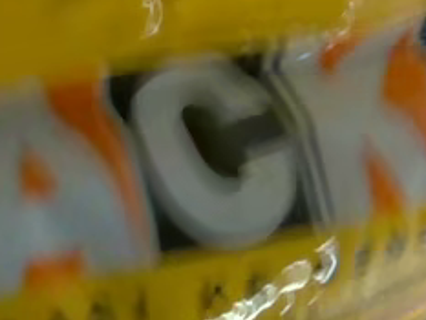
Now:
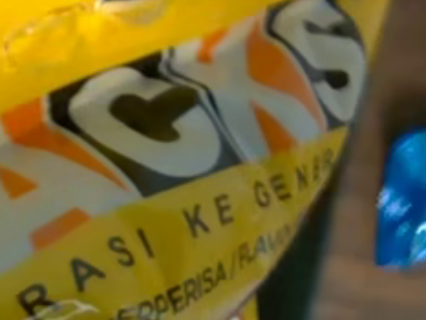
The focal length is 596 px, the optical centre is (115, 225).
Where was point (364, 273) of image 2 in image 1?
out of view
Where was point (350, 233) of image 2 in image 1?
out of view
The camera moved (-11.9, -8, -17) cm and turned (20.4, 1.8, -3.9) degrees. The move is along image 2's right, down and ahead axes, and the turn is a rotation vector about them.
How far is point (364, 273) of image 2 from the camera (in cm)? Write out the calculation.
Same point in image 1: out of view, so can't triangulate
Estimated depth ≈ 25.1 cm
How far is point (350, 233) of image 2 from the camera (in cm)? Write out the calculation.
Same point in image 1: out of view, so can't triangulate
Estimated depth ≈ 24.8 cm
